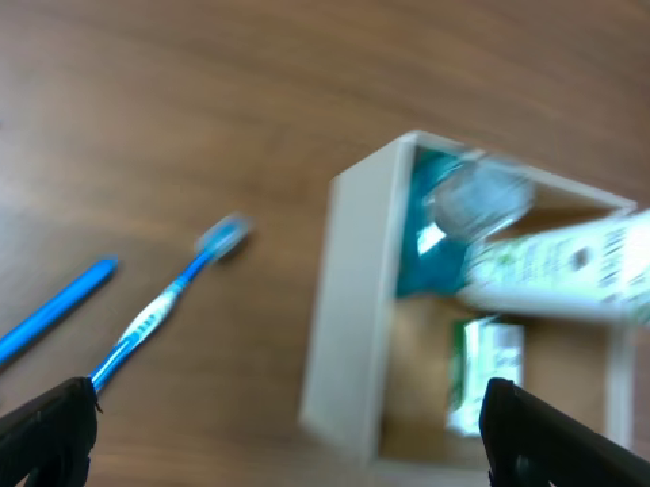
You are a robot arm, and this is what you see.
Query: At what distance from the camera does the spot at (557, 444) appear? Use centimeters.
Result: Looks like 7.2 centimeters.
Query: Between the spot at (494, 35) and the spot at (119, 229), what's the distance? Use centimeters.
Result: roughly 38.8 centimeters
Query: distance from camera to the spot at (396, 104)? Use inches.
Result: 15.0 inches or so.
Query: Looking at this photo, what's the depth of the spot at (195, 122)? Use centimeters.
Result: About 31.2 centimeters from the camera.
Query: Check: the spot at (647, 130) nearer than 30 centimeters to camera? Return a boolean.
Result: false
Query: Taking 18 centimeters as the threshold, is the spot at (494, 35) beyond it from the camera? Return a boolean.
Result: true
